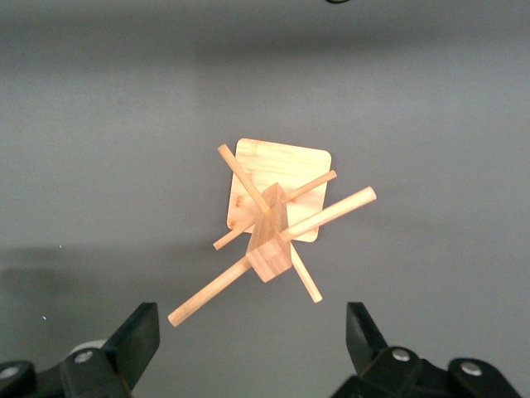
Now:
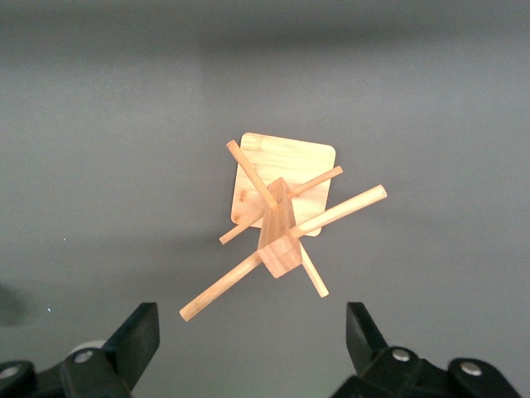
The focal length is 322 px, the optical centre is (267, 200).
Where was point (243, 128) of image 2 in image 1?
[239, 135]
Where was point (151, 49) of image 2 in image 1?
[147, 56]
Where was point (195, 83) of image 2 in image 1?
[190, 89]
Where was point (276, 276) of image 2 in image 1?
[265, 280]
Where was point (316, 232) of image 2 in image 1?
[310, 237]
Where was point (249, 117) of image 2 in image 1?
[245, 123]
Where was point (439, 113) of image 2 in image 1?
[434, 117]
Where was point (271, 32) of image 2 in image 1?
[265, 39]
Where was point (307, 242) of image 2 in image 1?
[302, 248]
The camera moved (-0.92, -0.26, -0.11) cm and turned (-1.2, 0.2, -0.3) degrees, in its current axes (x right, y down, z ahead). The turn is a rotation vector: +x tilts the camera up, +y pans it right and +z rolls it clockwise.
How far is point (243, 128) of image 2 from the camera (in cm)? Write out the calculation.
In image 1: (239, 135)
Lens distortion: small
With the camera's turn undone = (239, 135) rotated by (1.2, -0.2, 0.3) degrees = (238, 128)
Shift in x = 238 - 243 = -5 px, too small to triangulate
Depth by eye ≈ 55.7 cm
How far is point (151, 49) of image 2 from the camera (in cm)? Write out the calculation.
In image 1: (147, 56)
Lens distortion: small
With the camera's turn undone = (147, 56) rotated by (1.2, -0.2, 0.3) degrees = (145, 47)
Shift in x = 145 - 151 = -6 px, too small to triangulate
Depth by eye ≈ 53.8 cm
